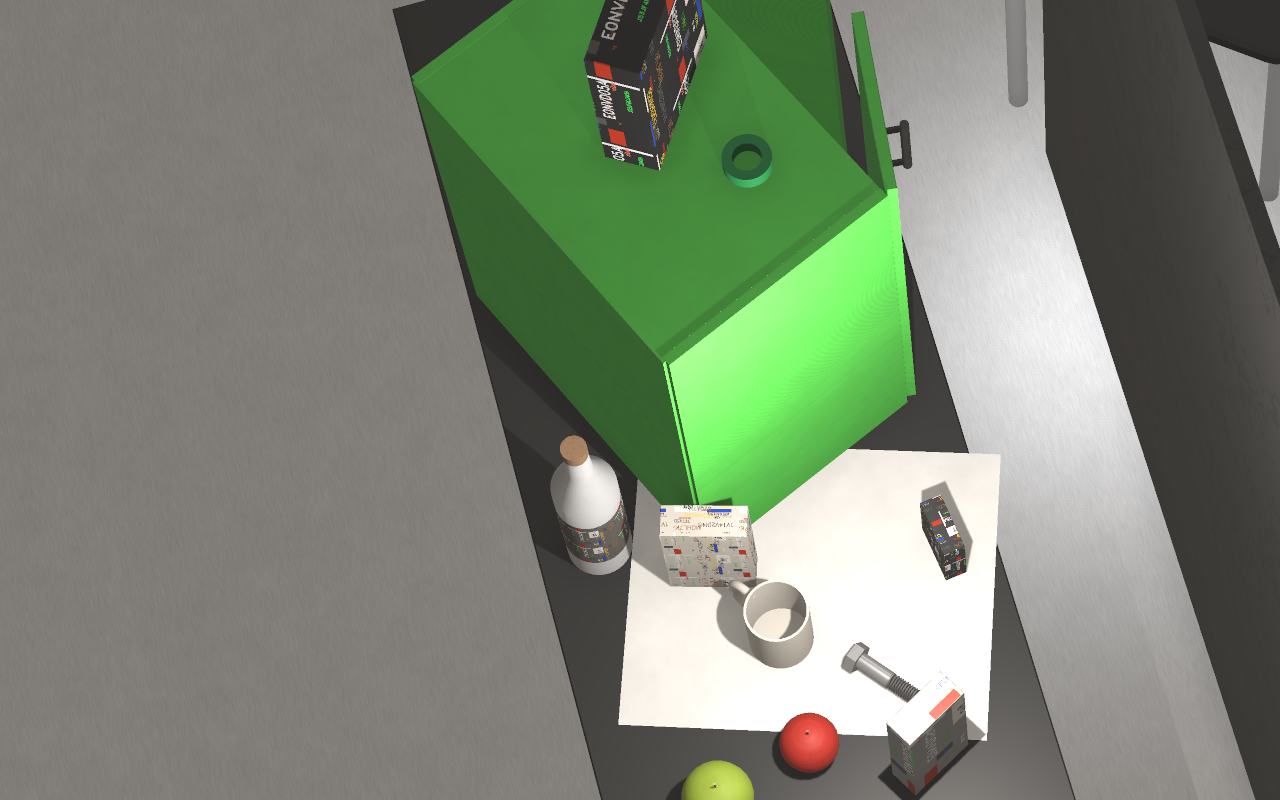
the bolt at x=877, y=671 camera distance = 5.3 metres
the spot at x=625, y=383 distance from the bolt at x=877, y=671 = 0.5 metres
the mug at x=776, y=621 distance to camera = 5.3 metres
